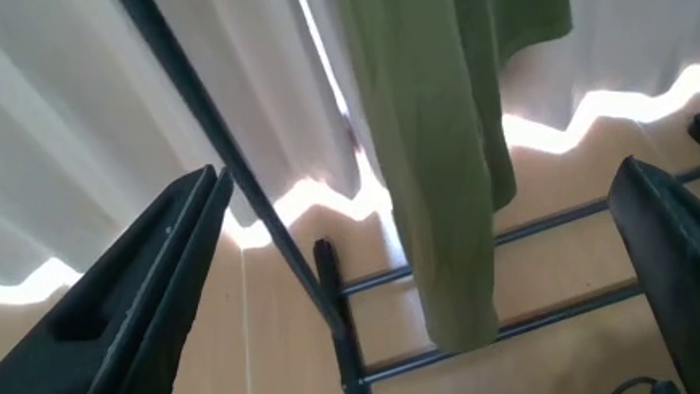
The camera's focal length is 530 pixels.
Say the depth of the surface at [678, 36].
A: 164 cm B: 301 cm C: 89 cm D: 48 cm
C

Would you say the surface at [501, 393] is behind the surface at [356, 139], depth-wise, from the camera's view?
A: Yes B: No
B

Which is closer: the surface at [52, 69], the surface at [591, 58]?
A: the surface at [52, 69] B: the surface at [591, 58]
A

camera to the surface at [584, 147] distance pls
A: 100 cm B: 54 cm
A

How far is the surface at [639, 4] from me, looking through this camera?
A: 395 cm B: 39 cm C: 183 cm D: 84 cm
D

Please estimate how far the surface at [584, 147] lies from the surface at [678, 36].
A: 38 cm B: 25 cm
B

